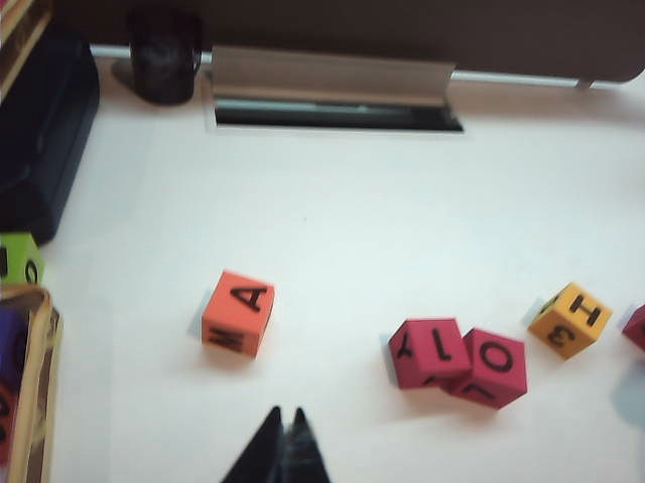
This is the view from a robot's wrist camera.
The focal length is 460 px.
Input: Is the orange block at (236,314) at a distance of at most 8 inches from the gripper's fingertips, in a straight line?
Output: no
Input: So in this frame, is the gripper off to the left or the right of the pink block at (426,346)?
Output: left
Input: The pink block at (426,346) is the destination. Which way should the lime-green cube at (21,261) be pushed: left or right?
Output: right
